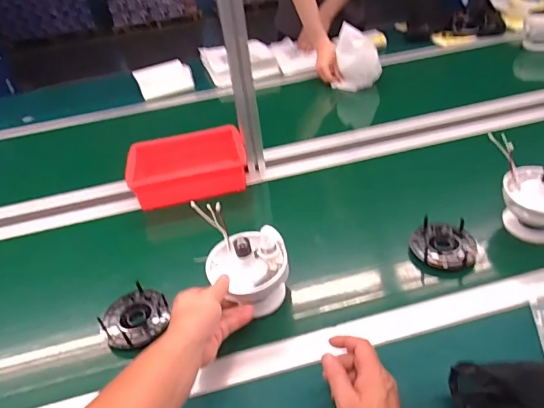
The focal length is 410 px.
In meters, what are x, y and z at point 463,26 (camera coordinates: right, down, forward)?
(0.707, -0.655, 1.520)

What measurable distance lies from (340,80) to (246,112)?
1.631 ft

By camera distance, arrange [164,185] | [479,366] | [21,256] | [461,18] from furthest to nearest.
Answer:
[461,18]
[21,256]
[164,185]
[479,366]

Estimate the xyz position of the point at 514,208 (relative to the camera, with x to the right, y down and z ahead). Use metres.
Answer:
(0.394, 0.008, 0.670)

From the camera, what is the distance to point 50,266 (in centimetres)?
93.8

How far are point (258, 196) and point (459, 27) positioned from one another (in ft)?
3.63

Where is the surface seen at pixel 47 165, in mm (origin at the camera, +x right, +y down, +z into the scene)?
(-737, -127, 1353)

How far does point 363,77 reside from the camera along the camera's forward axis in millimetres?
1203

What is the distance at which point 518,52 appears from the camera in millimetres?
1331

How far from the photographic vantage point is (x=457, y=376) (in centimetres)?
46.3

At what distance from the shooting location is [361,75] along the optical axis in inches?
47.03

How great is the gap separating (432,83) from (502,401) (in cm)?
123.5

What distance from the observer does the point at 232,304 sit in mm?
601

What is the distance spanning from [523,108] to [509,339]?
0.69 m

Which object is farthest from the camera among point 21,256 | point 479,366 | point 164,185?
point 21,256

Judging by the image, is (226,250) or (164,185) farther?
(164,185)

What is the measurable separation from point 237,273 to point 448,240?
0.35 meters

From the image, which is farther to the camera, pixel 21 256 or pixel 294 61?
pixel 294 61

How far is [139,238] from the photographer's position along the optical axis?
92.5 centimetres

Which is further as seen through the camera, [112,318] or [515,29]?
[515,29]

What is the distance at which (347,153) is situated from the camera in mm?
976

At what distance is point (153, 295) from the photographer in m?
0.65

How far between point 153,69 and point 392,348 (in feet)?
3.82
